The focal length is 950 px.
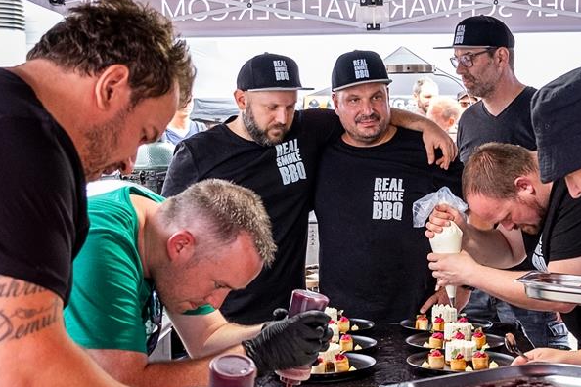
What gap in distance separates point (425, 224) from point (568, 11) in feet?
12.9

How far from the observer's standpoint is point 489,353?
3668mm

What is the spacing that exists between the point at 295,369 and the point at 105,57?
1.30 meters

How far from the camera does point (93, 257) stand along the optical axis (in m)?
2.47

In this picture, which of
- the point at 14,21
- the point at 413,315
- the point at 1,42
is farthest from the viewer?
the point at 1,42

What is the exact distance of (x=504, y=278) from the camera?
3853 millimetres

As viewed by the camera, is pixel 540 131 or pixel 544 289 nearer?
pixel 540 131

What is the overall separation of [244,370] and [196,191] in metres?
0.81

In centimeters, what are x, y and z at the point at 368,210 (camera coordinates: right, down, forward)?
(41, 9, 502)

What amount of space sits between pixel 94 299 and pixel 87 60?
78 centimetres

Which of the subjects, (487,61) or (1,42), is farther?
(1,42)

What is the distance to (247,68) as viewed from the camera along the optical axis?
5245mm

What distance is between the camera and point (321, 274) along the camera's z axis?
504 centimetres

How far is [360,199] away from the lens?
5.06 m

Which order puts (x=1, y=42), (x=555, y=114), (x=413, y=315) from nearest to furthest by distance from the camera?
(x=555, y=114), (x=413, y=315), (x=1, y=42)

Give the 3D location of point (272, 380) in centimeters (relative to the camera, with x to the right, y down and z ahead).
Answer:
(-6, 67, 337)

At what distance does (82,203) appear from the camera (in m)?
1.84

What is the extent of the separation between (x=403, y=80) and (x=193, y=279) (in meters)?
9.58

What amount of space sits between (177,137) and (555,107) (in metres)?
8.01

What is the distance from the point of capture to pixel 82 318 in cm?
248

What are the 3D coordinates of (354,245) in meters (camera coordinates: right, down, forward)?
(0.34, 0.27, 4.98)

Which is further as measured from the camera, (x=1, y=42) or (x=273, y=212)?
(x=1, y=42)

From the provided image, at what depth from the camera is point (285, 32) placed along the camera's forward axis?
27.1 ft
